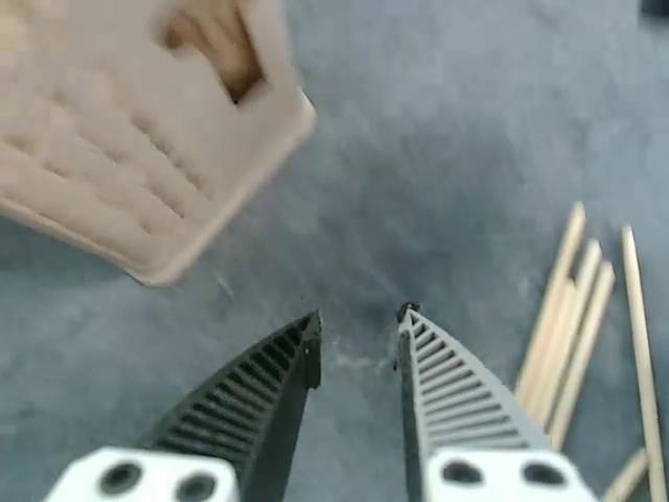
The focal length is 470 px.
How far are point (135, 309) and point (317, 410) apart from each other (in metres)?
0.113

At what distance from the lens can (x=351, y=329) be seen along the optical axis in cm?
23.5

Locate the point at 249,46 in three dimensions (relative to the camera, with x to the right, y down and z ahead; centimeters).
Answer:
(-3.6, -8.7, 20.3)

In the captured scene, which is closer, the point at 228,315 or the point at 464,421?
the point at 464,421

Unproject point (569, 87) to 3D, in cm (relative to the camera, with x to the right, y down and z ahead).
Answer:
(12.9, -8.9, 26.0)

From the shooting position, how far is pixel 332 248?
9.86 inches

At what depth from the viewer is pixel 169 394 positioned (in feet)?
0.786

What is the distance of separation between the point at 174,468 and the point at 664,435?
218 millimetres

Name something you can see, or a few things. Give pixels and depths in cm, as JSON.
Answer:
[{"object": "loose chopsticks", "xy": [572, 329], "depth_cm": 22.1}, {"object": "basket", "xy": [136, 157], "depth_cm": 18.5}]

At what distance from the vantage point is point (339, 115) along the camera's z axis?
277 mm

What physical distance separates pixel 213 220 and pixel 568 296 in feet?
0.606

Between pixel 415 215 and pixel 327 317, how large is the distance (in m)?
0.070

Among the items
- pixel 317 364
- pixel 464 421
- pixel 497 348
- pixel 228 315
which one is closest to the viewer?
pixel 464 421

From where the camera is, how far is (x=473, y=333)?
0.227 meters

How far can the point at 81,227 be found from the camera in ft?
0.608

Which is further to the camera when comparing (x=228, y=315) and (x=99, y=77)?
(x=228, y=315)

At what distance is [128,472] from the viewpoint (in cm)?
7.5

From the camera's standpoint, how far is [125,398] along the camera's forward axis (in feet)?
0.794
